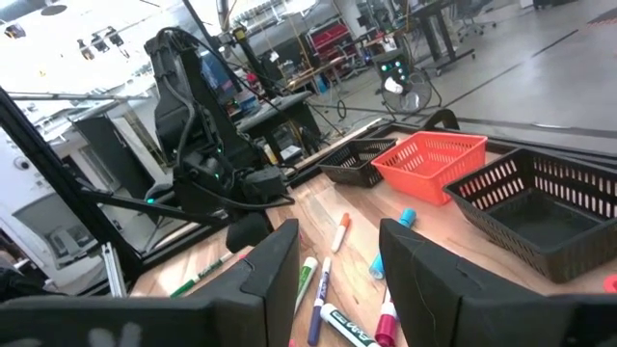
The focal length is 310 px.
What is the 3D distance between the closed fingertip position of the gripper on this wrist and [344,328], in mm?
239

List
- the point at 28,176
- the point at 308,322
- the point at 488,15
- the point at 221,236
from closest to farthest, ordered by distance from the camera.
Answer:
the point at 308,322 → the point at 221,236 → the point at 28,176 → the point at 488,15

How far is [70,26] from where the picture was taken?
11.135ft

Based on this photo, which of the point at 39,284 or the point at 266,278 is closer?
the point at 266,278

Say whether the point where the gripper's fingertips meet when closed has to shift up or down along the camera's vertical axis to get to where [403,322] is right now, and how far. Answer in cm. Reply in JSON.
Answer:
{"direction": "down", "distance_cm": 2.2}

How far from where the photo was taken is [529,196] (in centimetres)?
36.7

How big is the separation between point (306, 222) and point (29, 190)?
160.03 inches

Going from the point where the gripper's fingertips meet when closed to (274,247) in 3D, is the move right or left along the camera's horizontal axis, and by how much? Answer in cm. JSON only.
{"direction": "left", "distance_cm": 2.0}

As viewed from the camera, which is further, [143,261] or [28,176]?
[28,176]

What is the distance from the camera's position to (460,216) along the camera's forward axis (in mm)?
396

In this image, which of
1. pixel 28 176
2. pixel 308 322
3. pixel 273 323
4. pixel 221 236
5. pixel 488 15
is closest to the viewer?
pixel 273 323

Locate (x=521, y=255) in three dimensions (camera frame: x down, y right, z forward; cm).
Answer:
(7.6, 19.8, 29.0)

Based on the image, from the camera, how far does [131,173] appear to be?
344.3cm

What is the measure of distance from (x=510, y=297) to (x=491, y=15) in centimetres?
517.0

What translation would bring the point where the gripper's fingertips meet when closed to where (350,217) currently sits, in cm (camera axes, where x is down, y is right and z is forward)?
(5.3, 5.7, 41.3)

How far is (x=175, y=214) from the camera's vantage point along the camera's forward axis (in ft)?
2.359

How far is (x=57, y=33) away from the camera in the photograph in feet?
11.047

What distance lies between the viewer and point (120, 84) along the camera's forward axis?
3667 mm

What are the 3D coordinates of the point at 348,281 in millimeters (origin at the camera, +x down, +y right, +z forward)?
(133, 48, 386)

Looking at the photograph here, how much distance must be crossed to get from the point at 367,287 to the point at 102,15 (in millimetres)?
4362

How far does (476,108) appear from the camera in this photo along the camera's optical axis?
290.4 cm

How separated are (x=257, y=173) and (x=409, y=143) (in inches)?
10.67

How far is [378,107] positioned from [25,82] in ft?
12.752

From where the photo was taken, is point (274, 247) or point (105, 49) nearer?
point (274, 247)

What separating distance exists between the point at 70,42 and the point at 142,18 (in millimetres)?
802

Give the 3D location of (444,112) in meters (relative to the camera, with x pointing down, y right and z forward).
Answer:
(-0.132, 0.286, 0.660)

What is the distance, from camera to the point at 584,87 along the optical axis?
7.690 feet
